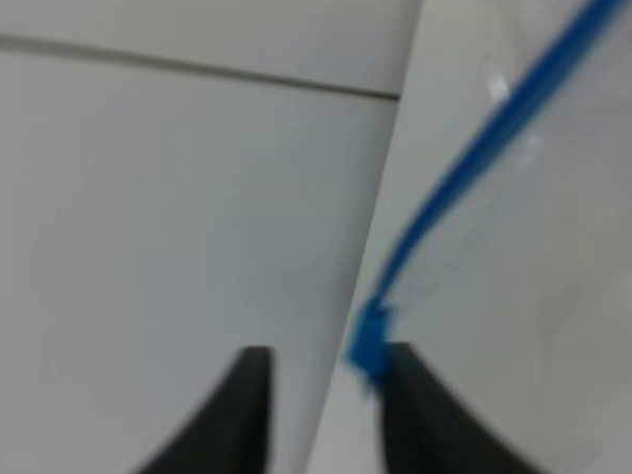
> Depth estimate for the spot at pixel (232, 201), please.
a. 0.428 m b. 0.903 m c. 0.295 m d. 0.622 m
c
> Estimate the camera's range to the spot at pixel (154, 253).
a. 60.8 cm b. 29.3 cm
b
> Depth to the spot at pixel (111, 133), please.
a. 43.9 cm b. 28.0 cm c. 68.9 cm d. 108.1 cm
b
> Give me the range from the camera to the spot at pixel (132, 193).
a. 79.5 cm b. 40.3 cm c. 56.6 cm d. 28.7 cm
d
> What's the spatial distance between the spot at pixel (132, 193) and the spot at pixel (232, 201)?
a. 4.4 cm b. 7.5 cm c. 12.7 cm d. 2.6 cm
a
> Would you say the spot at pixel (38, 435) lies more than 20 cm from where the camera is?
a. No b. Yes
b
